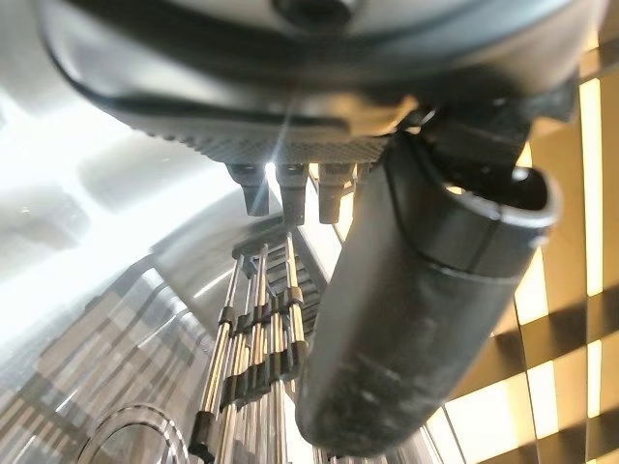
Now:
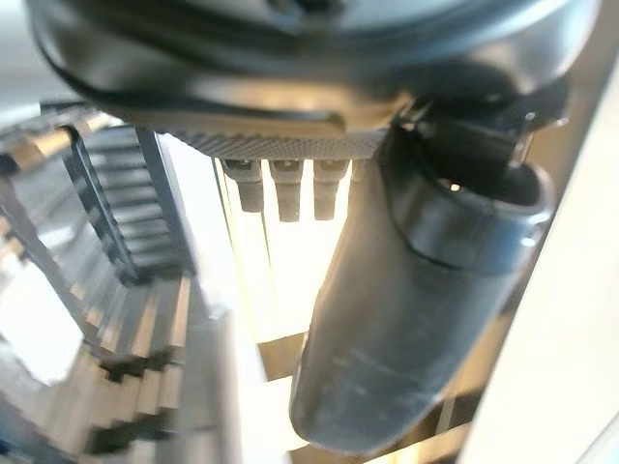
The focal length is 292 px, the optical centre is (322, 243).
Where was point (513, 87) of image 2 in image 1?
on the gripper
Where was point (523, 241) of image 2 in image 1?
on the gripper
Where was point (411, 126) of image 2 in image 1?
on the gripper
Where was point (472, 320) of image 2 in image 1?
on the gripper
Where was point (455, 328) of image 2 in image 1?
on the gripper
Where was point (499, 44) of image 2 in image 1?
on the gripper
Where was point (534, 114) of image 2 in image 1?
on the gripper
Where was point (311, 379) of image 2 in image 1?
on the gripper
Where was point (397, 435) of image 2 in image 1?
on the gripper
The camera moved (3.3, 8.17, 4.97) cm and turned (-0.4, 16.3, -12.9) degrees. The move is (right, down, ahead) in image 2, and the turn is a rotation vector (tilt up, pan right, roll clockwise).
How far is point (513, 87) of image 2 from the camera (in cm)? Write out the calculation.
In image 1: it moves with the camera, so can't triangulate
Depth by eye ~ 4.8 cm
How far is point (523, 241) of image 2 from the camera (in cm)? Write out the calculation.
In image 1: it moves with the camera, so can't triangulate
Depth by eye ~ 5.1 cm
